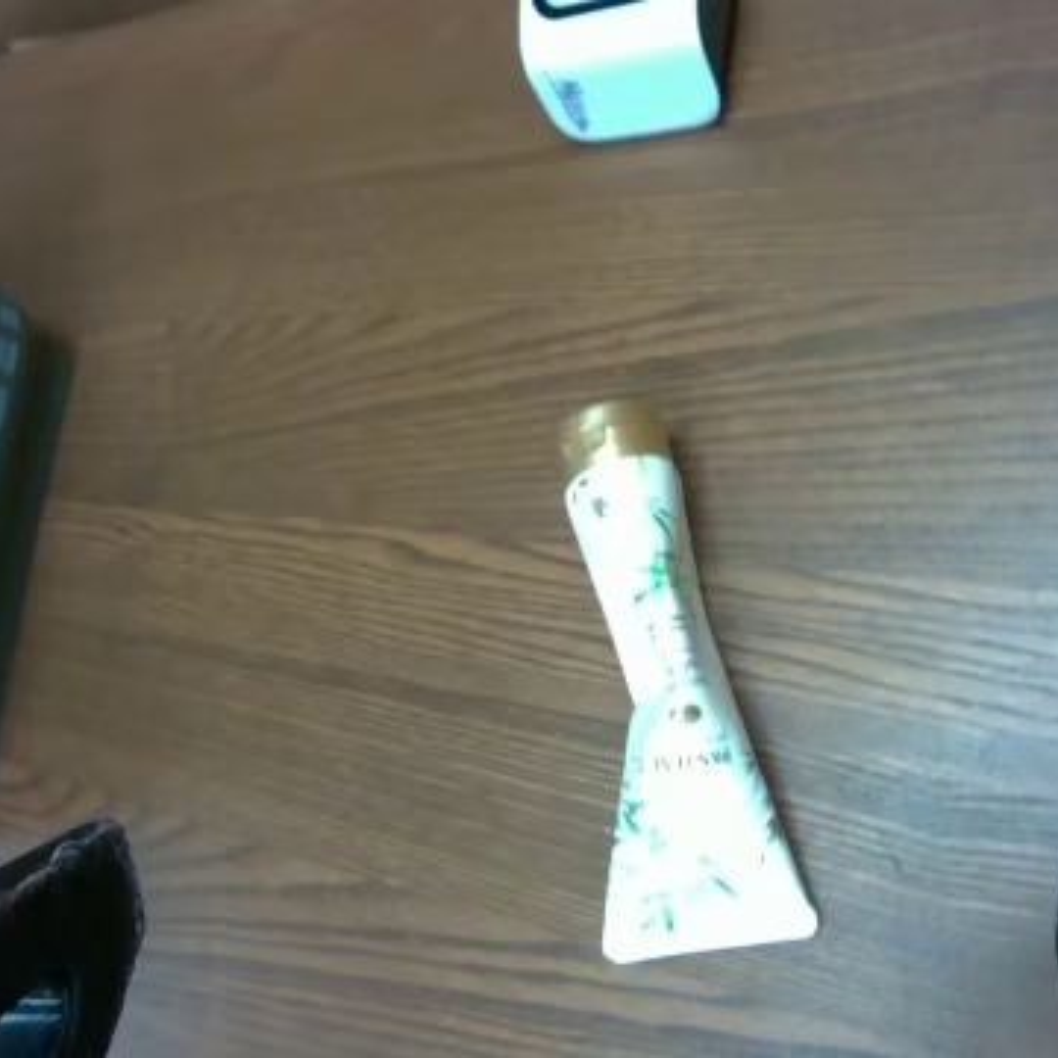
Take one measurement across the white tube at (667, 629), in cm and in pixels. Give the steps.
True size ≈ 21.0 cm
Edges: (636, 402), (711, 947)
Size in pixels = √((711 − 636)² + (947 − 402)²) = 550 px
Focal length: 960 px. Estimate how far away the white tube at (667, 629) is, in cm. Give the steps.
Depth = focal length × true size / size in pixels = 960 × 21.0 / 550 = 36.7 cm
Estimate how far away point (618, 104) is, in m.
0.454
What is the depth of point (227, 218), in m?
0.604
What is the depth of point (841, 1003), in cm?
33.8
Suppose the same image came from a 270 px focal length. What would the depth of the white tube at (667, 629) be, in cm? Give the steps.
Depth = focal length × true size / size in pixels = 270 × 21.0 / 550 = 10.3 cm
